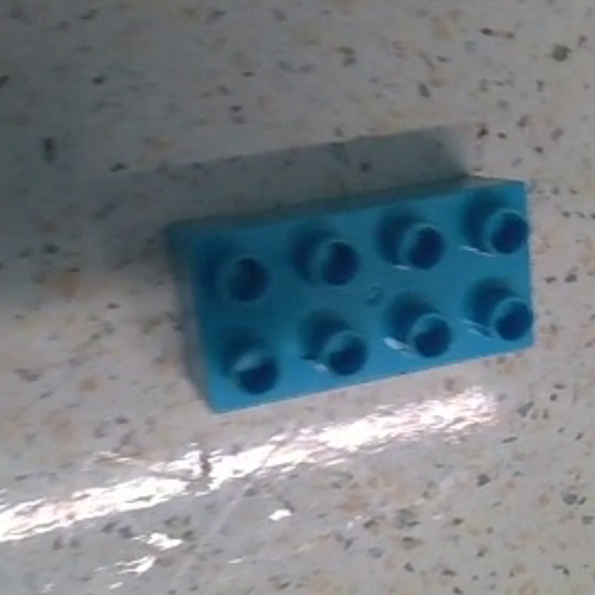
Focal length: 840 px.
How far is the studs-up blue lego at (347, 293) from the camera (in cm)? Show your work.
Physical size ≈ 6.4 cm
Edge pixels: (185, 319), (530, 265)
Size in the image = √((530 − 185)² + (319 − 265)²) = 349 px
Depth = focal length × physical size / size in the image = 840 × 6.4 / 349 = 15.4 cm
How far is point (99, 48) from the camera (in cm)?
14.8
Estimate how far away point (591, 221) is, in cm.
17.6
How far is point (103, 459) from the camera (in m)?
0.161
